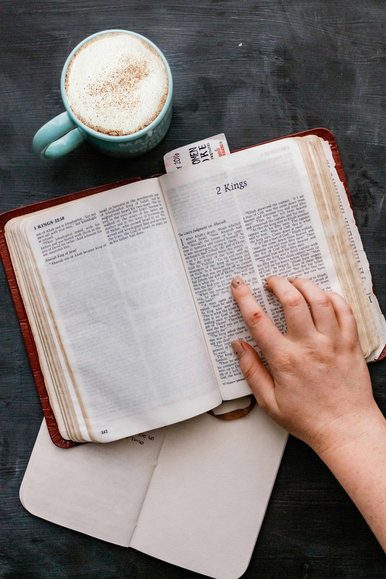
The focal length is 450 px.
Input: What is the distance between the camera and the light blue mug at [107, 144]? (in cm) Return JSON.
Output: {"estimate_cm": 34.6}
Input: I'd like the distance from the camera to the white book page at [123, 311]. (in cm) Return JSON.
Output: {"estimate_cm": 40.0}
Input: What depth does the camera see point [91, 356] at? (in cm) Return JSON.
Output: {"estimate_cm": 40.4}
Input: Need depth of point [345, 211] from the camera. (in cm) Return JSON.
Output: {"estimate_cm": 41.3}
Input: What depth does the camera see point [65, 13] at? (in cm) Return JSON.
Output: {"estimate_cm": 40.8}
